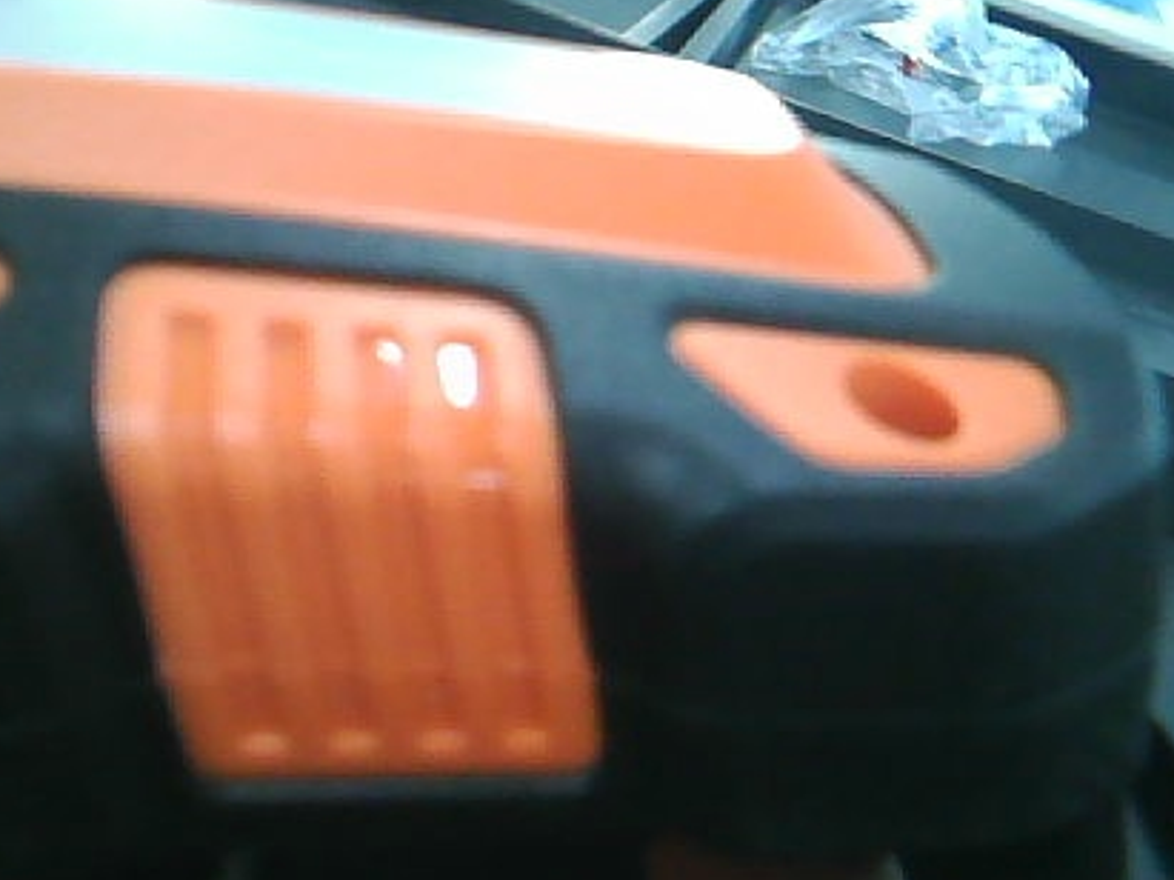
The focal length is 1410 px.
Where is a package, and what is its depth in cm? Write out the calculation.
Location: (912, 47)
Opposite edges: (813, 6), (1083, 124)
Apparent span = sqrt((1083 - 813)**2 + (124 - 6)**2) = 295 px
Physical span ~ 29.6 cm
Depth = focal length * physical span / apparent span = 1410 * 29.6 / 295 = 141.5 cm
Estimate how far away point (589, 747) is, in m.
0.06
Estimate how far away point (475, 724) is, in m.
0.06
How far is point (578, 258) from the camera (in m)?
0.07
